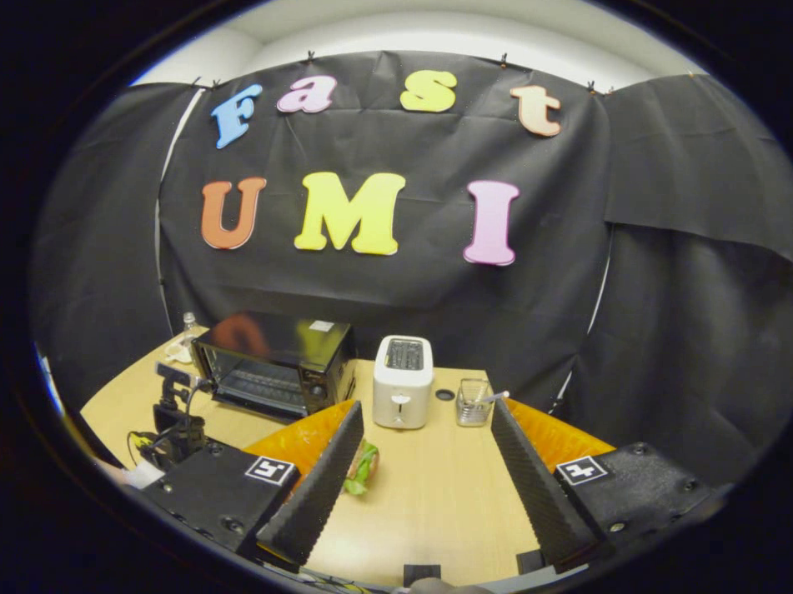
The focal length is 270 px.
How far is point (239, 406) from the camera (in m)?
0.472
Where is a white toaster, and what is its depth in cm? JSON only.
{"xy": [403, 376], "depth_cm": 51.0}
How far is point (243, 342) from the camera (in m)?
0.471
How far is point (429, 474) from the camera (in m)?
0.413
